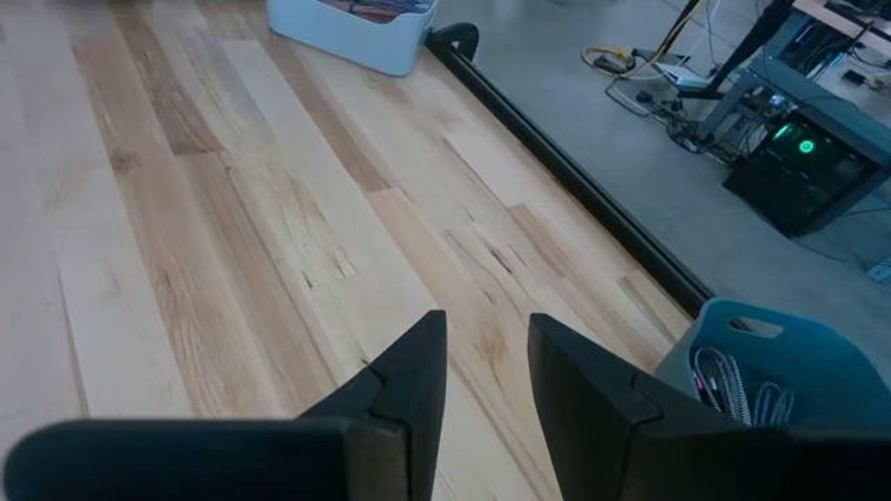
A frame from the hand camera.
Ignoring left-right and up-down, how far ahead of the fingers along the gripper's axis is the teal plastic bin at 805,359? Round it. About 21 cm.
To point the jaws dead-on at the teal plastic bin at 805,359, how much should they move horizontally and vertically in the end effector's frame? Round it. Right 28 cm, down 15 cm.
